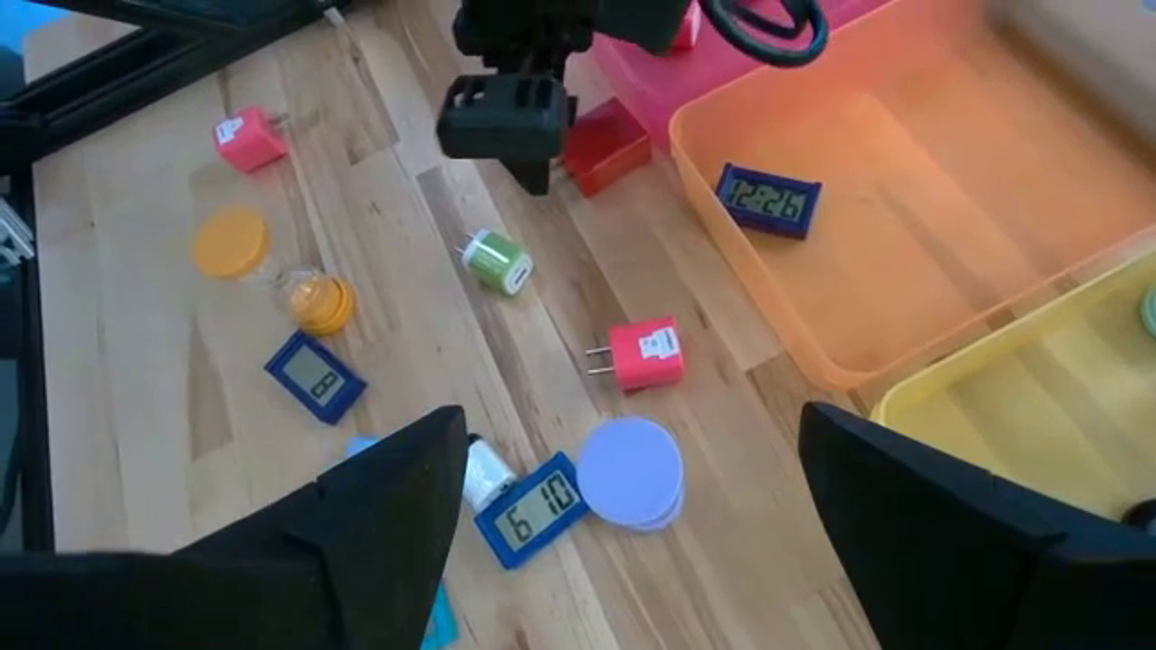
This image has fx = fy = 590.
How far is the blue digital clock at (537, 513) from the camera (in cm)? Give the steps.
True span: about 3.8 cm
Edges: (513, 482), (555, 536)
Apparent span = sqrt((555 - 513)^2 + (536 - 482)^2) = 68 px
Depth = focal length * true span / apparent span = 590 * 3.8 / 68 = 33.0 cm
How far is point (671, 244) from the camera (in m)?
0.385
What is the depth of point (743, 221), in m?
0.375
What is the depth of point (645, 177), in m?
0.407
